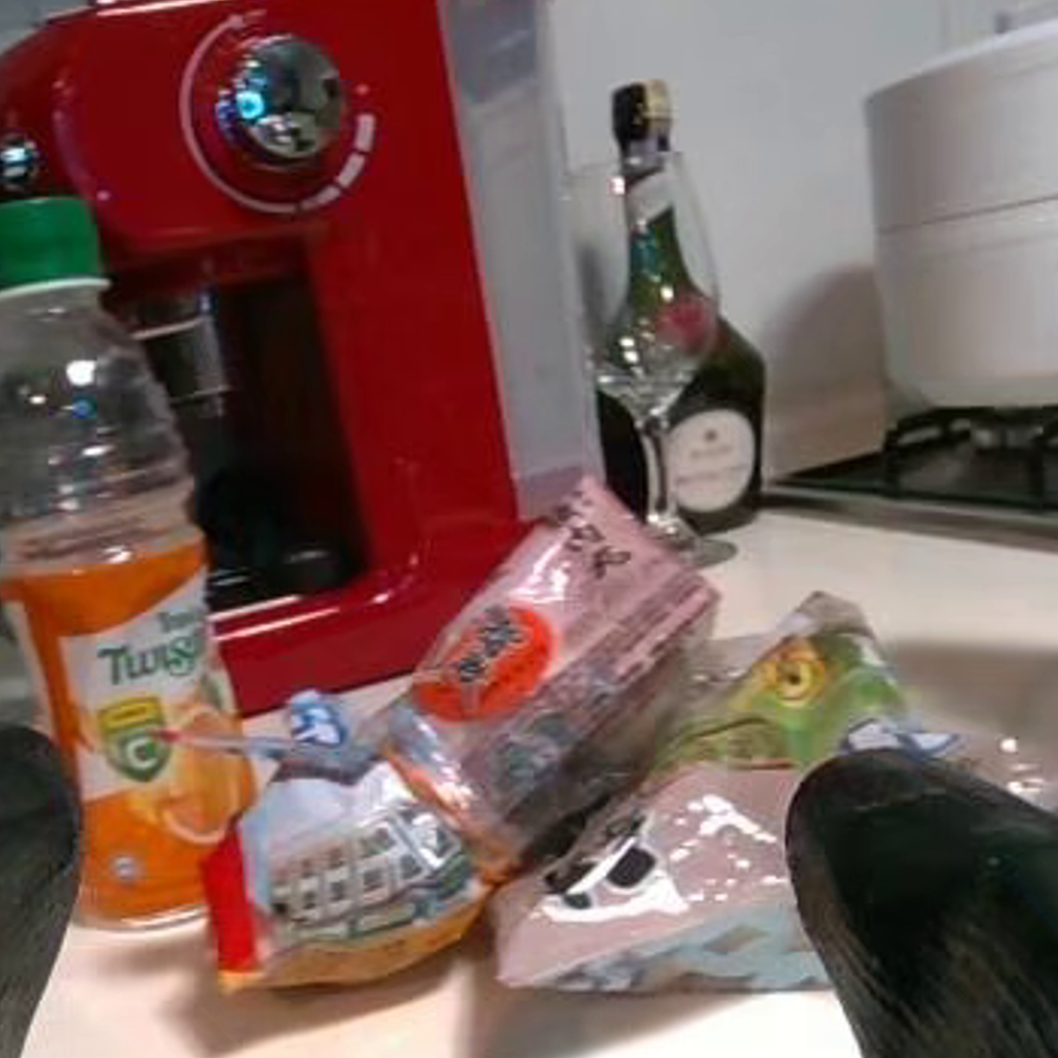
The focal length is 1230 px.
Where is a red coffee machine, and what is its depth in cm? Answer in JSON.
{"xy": [344, 271], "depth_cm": 48.7}
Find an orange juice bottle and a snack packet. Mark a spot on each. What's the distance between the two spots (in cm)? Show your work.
Orange juice bottle: pixel (98, 692), depth ≈ 30.8 cm
Snack packet: pixel (447, 741), depth ≈ 25.2 cm
Gap in the image plane ≈ 8.3 cm
Depth gap = 30.8 − 25.2 = 5.6 cm
Distance = √(gap in the image plane² + depth gap²) = √(8.3² + 5.6²) = 10.0 cm
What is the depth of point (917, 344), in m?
0.643
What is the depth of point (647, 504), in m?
0.647
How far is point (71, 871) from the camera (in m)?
0.100
